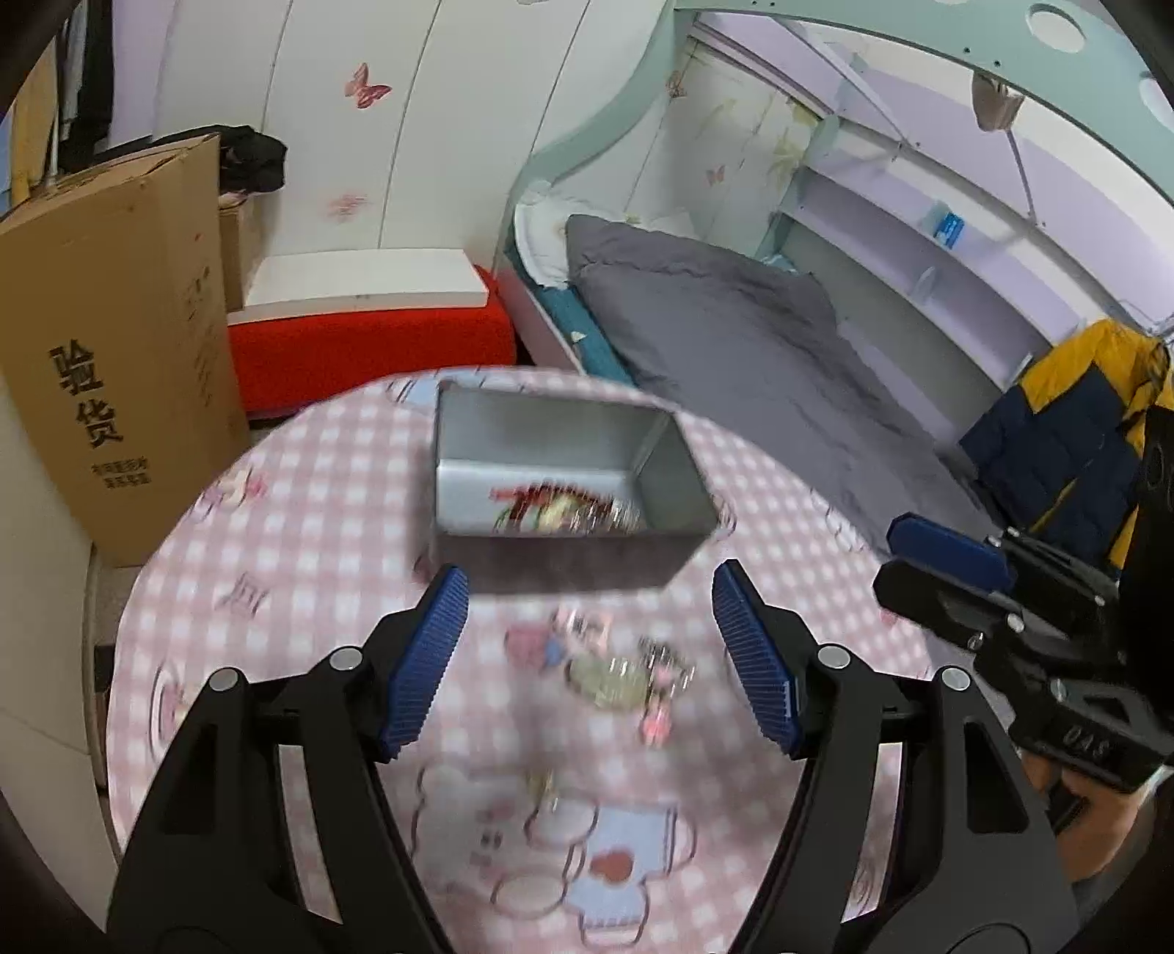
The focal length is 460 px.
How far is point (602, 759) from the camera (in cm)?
18.1
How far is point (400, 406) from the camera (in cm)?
30.0
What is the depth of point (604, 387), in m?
0.39
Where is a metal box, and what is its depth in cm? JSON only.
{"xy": [495, 439], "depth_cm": 27.0}
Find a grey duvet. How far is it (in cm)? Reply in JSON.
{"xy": [711, 329], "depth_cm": 105.4}
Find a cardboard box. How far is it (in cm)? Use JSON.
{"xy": [242, 236], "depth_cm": 67.9}
